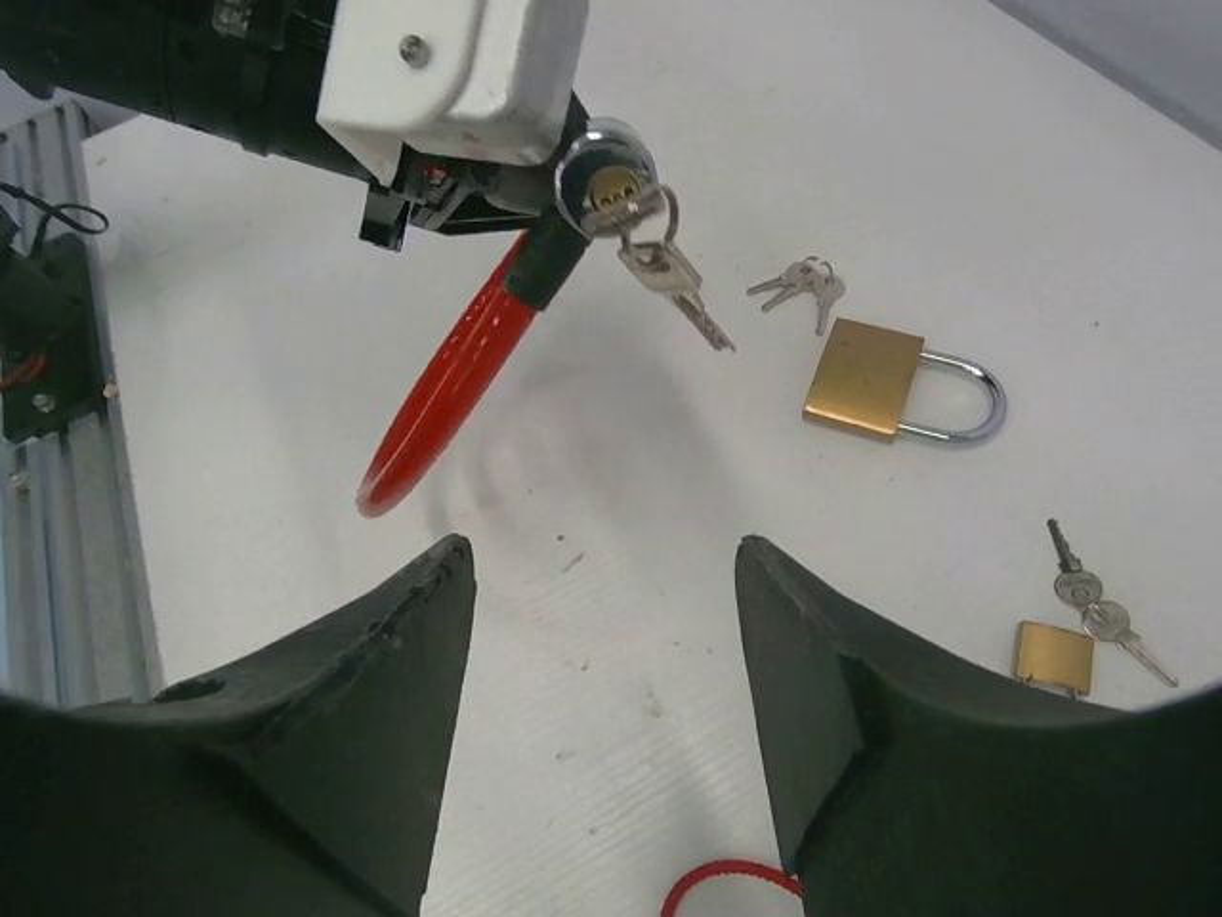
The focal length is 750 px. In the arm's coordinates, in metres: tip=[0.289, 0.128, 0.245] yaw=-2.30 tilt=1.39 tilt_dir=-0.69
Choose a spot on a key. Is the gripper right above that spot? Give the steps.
Key: at (1104, 619)
Going straight down, the gripper lands at: (704, 736)
Error right in the image ≈ 0.185 m
Error up in the image ≈ 0.046 m
Image right, in the arm's axes = (cos(yaw), sin(yaw)) = (cos(-2.30), sin(-2.30)) = (-0.666, -0.746)
Image up, in the arm's axes = (-sin(yaw), cos(yaw)) = (0.746, -0.666)
Move = error right × image right + error up × image up = 0.185 × (-0.666, -0.746) + 0.046 × (0.746, -0.666) = (-0.089, -0.169) m
New position = tip + move = (0.289, 0.128) + (-0.089, -0.169) = (0.200, -0.041) m
Length of the move = √((-0.089)² + (-0.169)²) = 0.191 m
Lined up (within 0.02 m)? 0.191 ≥ 0.02, so no
